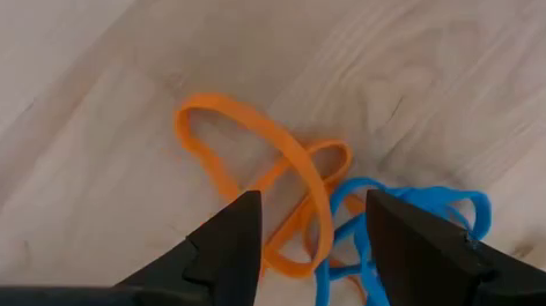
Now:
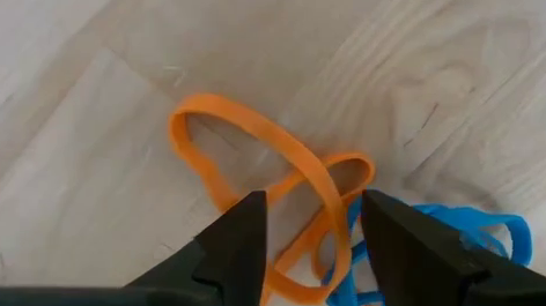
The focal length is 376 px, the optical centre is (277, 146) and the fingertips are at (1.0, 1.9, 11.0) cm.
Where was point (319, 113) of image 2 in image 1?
[302, 107]
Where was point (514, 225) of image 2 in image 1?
[478, 201]
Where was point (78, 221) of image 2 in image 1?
[94, 209]
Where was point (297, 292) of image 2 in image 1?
[289, 267]
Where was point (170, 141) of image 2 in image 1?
[175, 134]
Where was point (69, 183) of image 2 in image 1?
[86, 175]
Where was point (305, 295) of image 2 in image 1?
[296, 269]
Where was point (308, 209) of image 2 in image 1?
[295, 193]
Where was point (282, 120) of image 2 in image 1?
[271, 114]
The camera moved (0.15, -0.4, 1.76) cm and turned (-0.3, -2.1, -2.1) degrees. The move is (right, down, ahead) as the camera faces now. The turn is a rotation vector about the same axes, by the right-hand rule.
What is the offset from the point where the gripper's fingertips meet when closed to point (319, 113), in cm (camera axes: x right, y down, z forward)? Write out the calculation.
Match in image 1: (302, 107)
Lens distortion: small
With the camera's turn undone = (302, 107) rotated by (0.3, 2.1, 2.1) degrees = (317, 106)
Parallax in y = 106 - 113 = -7 px, too small to triangulate
Depth by eye: about 11.2 cm
Right of the camera = (x - centre x) * depth / focal length = (319 - 277) * 11.2 / 376 = 1.3 cm
Down from the camera = (y - centre y) * depth / focal length = (113 - 146) * 11.2 / 376 = -1.0 cm
From the fingertips = (right, down, depth) - fingertips = (1.3, -1.0, 11.2) - (1.0, 1.9, 11.0) = (0.3, -2.9, 0.2) cm
Between the fingers? no
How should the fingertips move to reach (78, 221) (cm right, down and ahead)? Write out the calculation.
Match in image 1: (94, 209)
Lens distortion: small
With the camera's turn undone = (94, 209) rotated by (0.3, 2.1, 2.1) degrees = (109, 200)
Parallax in x = 109 - 78 = 31 px
Pixels from centre = 109 - 277 = -168 px
Depth = (focal length * move right - pixels from centre * move ahead) / parallax = (376 * 0.15 - (-168) * 1.76) / 31 = (56.4 - (-295.68)) / 31 = 352.08 / 31 = 11.4 cm
Right of the camera = (x - centre x) * depth / focal length = (78 - 277) * 11.4 / 376 = -6.0 cm
Down from the camera = (y - centre y) * depth / focal length = (221 - 146) * 11.4 / 376 = 2.3 cm
From the fingertips = (right, down, depth) - fingertips = (-6.0, 2.3, 11.4) - (1.0, 1.9, 11.0) = (-7.0, 0.4, 0.4) cm
Between the fingers? no
